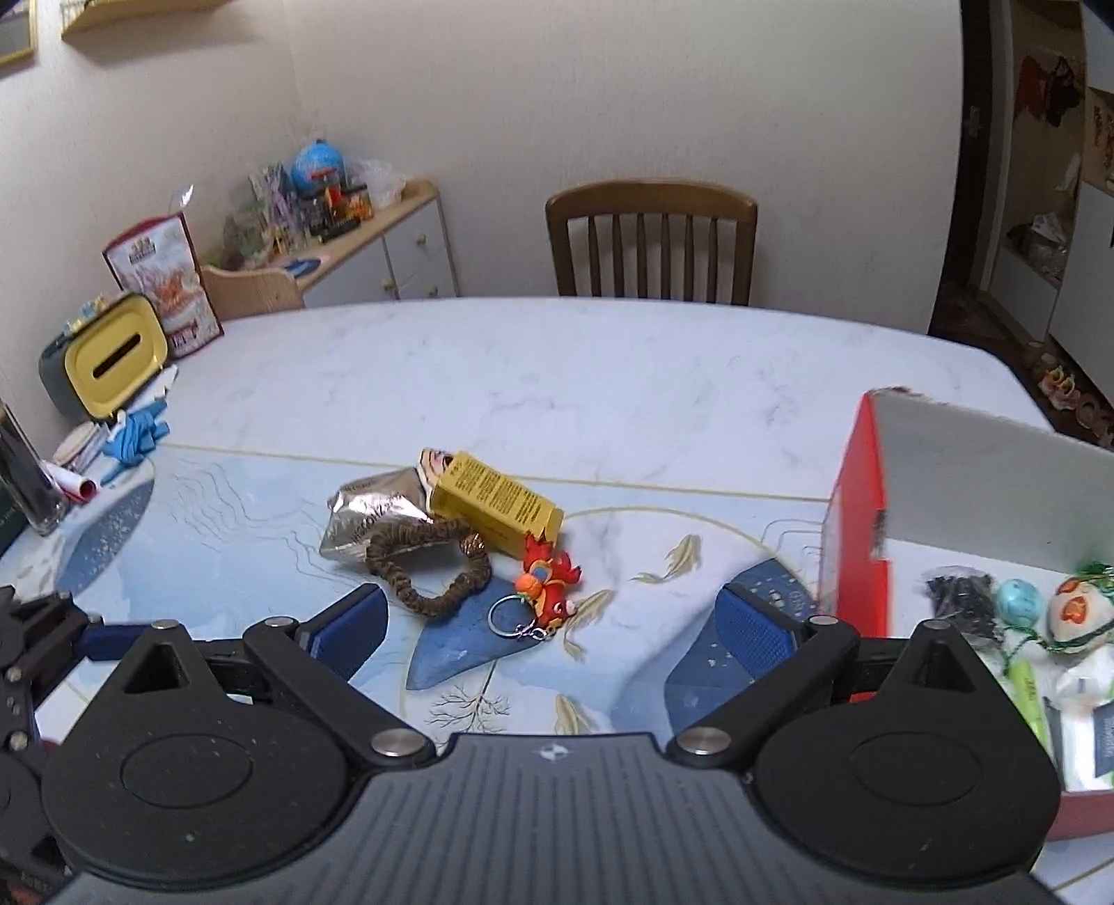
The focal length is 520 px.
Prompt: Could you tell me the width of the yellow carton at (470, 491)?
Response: 4.0 cm

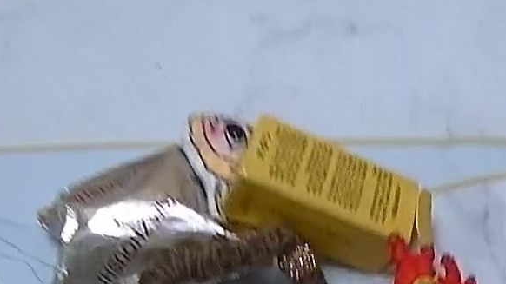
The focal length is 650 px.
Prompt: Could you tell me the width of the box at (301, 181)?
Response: 4.1 cm

